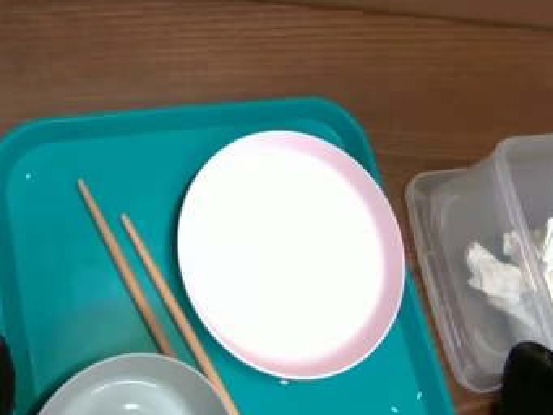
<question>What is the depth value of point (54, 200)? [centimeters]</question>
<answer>approximately 35cm</answer>
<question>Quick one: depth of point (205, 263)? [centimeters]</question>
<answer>approximately 38cm</answer>
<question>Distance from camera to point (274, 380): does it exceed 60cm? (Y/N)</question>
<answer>N</answer>
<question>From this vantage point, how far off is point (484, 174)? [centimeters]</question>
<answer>approximately 42cm</answer>
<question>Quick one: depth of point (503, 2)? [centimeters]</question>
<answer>approximately 56cm</answer>
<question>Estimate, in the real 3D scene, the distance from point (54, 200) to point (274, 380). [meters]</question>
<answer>approximately 0.20m</answer>
